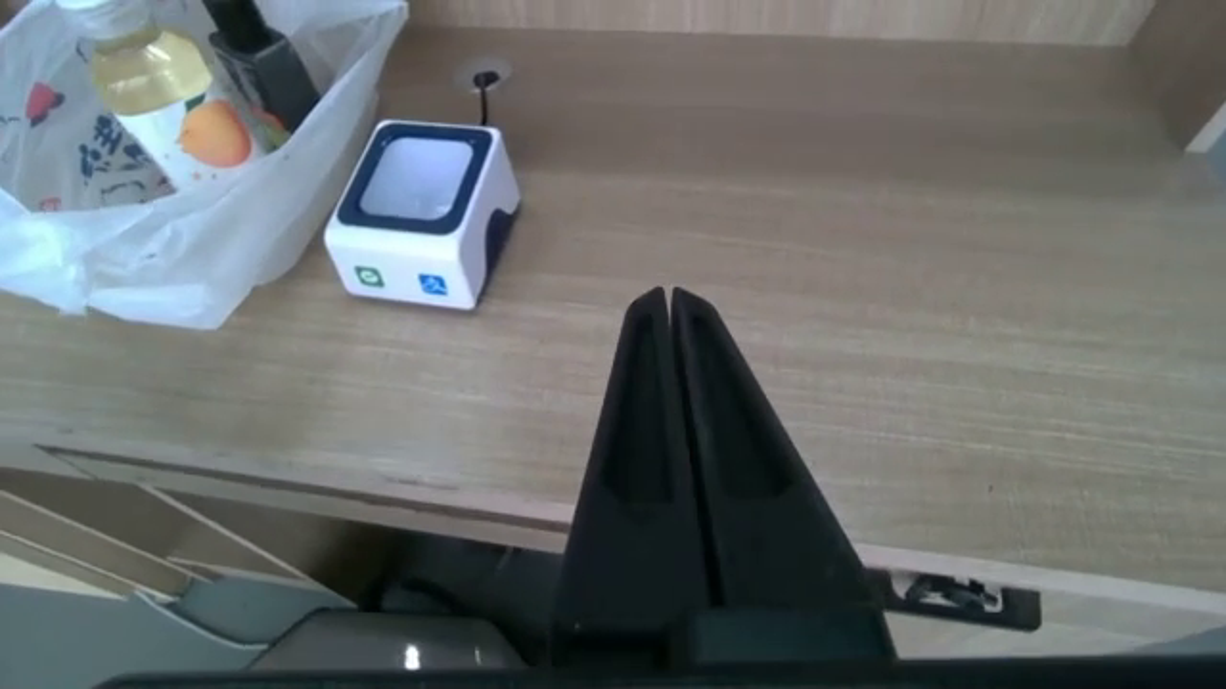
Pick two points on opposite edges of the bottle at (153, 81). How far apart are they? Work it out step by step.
Real size ≈ 6.3 cm
Endpoints: (114, 113), (198, 47)
Size in the image = √((198 - 114)² + (113 - 47)²) = 107 px
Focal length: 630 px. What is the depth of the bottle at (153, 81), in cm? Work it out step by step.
Distance = focal length × real size / size in the image = 630 × 6.3 / 107 = 37.1 cm
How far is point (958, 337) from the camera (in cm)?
40.8
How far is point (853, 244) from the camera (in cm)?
45.5
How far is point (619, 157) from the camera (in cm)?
51.5
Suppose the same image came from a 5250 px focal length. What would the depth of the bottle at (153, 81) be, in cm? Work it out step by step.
Distance = focal length × real size / size in the image = 5250 × 6.3 / 107 = 309.1 cm
